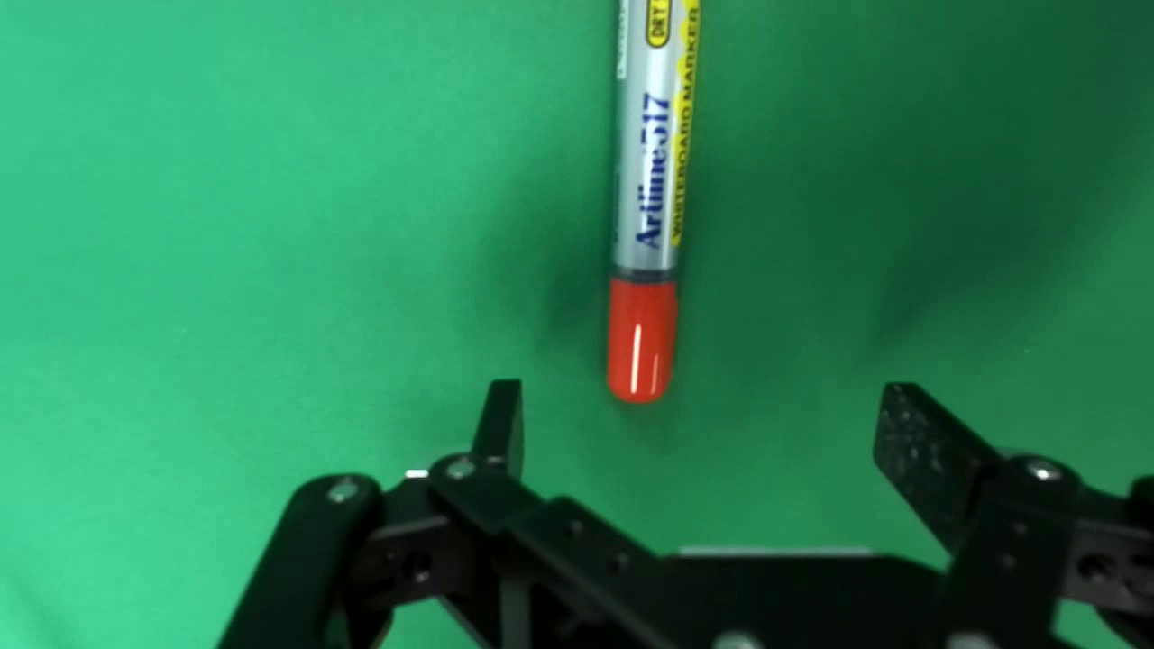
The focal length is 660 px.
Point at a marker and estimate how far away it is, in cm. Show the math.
Pixel: (646, 231)
Endpoints: (616, 199), (685, 202)
Size in the image = sqrt((685 - 616)^2 + (202 - 199)^2) = 69 px
Real size: about 1.7 cm
Depth = focal length * real size / size in the image = 660 * 1.7 / 69 = 16.3 cm
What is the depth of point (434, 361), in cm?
19.3
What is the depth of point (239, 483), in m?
0.209
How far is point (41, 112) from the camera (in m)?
0.169
